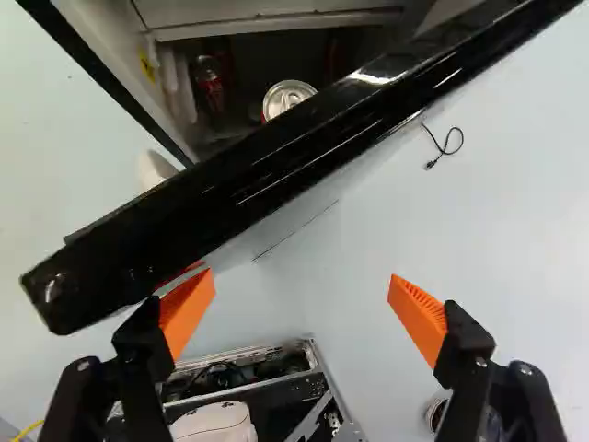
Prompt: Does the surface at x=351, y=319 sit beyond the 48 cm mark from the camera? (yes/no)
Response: yes

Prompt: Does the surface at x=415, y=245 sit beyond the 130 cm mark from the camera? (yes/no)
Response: no

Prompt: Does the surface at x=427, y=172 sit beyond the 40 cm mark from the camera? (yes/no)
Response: yes

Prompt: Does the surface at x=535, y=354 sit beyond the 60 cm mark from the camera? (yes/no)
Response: yes

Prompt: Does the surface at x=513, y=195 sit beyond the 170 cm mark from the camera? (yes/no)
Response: no

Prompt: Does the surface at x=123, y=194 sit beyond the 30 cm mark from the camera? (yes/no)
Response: yes

